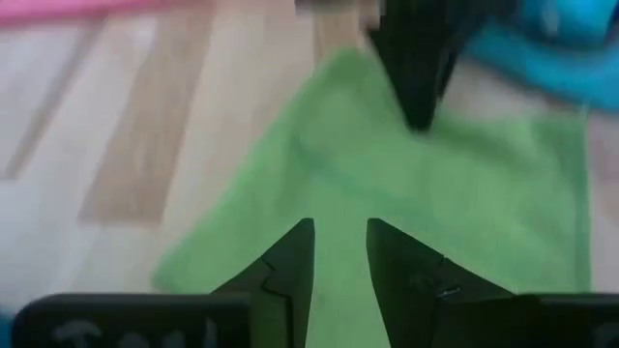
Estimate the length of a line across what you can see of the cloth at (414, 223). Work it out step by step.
True size ≈ 20.1 cm
Edges: (240, 170), (588, 277)
Size in pixels = √((588 − 240)² + (277 − 170)²) = 364 px
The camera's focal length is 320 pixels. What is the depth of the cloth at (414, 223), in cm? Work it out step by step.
Distance = focal length × true size / size in pixels = 320 × 20.1 / 364 = 17.7 cm
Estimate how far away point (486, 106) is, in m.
0.232
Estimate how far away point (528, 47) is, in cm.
24.6
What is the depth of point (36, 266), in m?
0.156
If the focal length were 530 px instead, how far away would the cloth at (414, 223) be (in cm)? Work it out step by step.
Distance = focal length × true size / size in pixels = 530 × 20.1 / 364 = 29.3 cm
